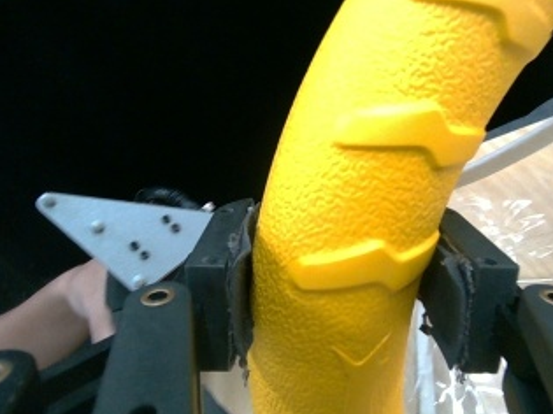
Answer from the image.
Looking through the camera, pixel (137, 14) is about 37.1 in away.
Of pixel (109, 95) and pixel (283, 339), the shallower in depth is pixel (283, 339).
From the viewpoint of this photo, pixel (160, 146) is 46.0 in away.
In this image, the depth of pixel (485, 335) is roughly 3.0 in.
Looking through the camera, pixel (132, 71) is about 40.4 in away.
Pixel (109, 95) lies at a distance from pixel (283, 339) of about 44.4 in.
